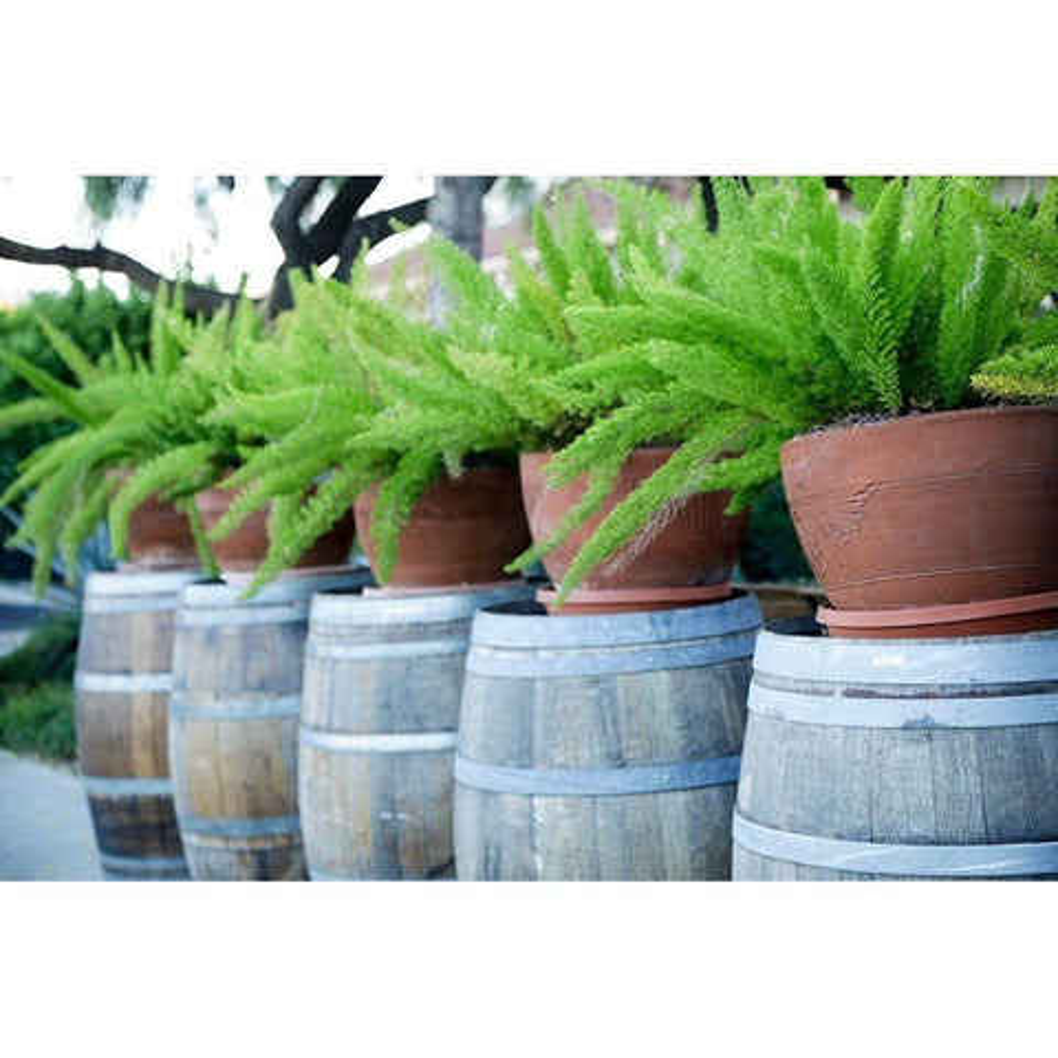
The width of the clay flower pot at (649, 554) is 0.43 m.
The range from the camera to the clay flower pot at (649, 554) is 4.09 m.
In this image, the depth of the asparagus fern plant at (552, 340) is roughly 4.18 m.
